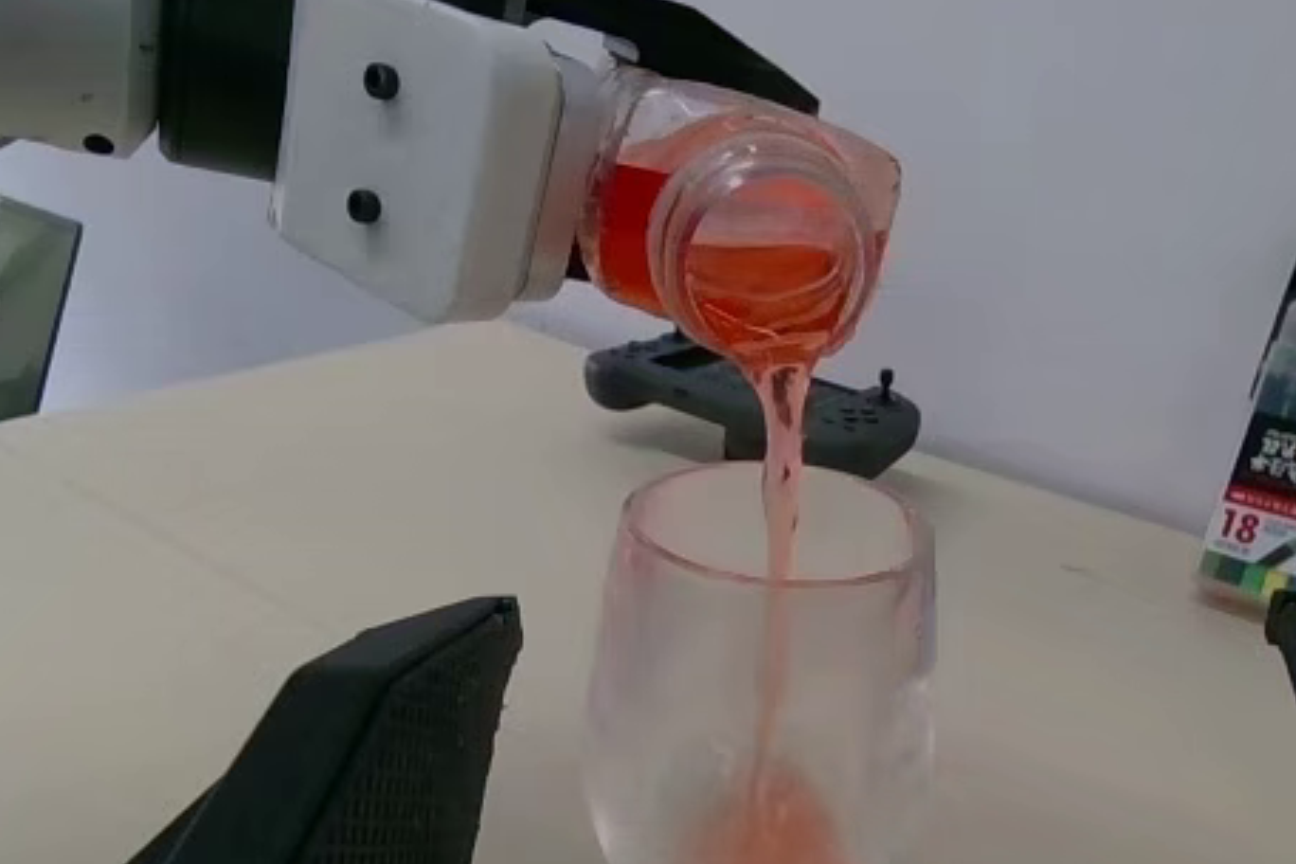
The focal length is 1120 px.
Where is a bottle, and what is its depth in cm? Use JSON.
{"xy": [737, 214], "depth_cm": 20.0}
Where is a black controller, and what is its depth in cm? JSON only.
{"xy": [859, 433], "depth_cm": 60.2}
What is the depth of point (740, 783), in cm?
21.0
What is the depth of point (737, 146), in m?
0.201
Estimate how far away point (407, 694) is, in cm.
7.6
